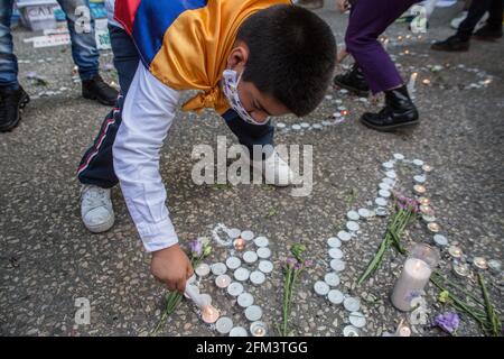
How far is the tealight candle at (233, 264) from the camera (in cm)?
134.9
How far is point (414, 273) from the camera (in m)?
1.138
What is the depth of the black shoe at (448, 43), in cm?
323.9
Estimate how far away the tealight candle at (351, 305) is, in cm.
120.7
